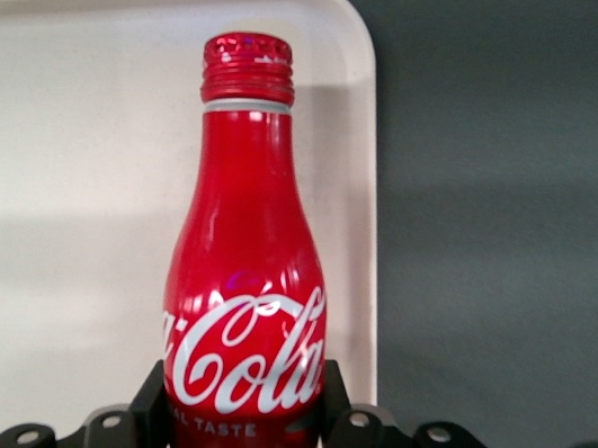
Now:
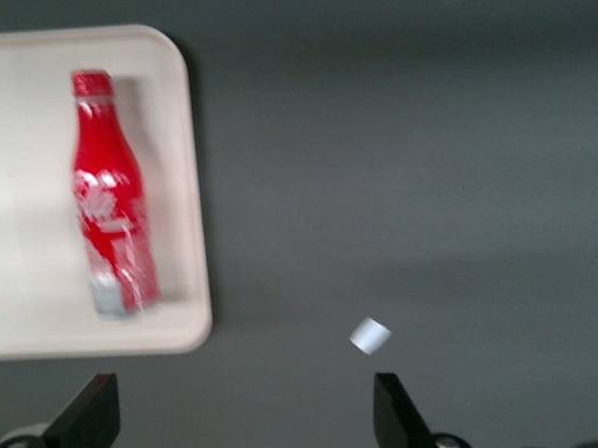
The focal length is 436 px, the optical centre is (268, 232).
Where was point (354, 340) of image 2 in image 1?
out of view
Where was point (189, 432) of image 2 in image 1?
out of view
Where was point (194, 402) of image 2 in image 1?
out of view
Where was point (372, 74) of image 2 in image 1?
out of view
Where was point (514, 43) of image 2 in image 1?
out of view
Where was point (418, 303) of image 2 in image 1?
out of view
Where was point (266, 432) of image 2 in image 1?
out of view
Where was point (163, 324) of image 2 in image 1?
out of view
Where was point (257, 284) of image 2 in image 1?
out of view
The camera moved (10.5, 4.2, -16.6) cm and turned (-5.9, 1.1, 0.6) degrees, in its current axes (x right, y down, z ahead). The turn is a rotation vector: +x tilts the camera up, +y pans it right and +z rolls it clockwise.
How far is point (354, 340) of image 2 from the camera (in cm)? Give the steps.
Same point in image 1: out of view, so can't triangulate
Depth: about 39.5 cm
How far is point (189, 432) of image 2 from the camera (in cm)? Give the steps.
Same point in image 1: out of view, so can't triangulate
Depth: about 41.7 cm
